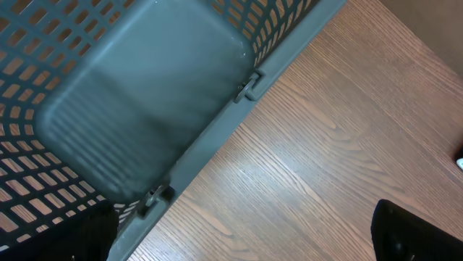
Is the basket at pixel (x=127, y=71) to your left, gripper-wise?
yes
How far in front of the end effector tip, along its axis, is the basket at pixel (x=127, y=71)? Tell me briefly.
Close to 0.365 meters.
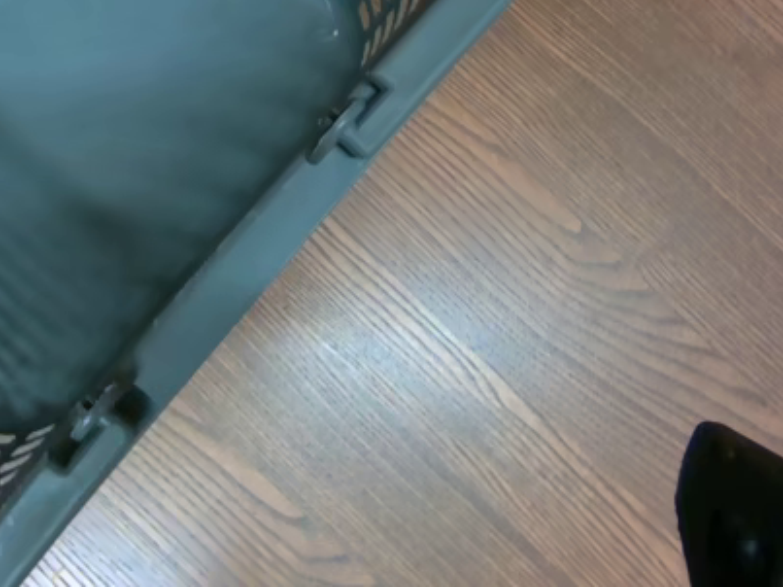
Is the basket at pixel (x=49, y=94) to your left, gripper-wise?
yes
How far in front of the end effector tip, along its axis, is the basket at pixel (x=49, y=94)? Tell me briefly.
Close to 0.361 meters.
